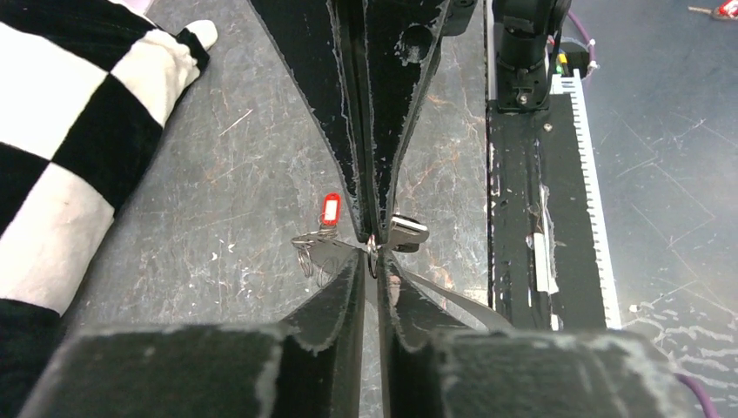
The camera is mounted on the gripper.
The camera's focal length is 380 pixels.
- Could you check which is nearer to the camera, point (326, 64) or the red key at (329, 210)? Tell me briefly.
- Point (326, 64), by the look of it.
- What's the distance to point (440, 213) from the camera position? Tell me briefly.
- Its depth is about 47.6 centimeters.
- So how far away from us is point (472, 293) in this picture? Tell me briefly.
- 42.4 centimeters or so.
- Give me the depth of point (162, 312). Tell me briefly.
- Depth: 47.1 centimeters.
- I'd like the distance from the camera to point (184, 144). Tell me briefly.
- Roughly 60.3 centimeters from the viewpoint.
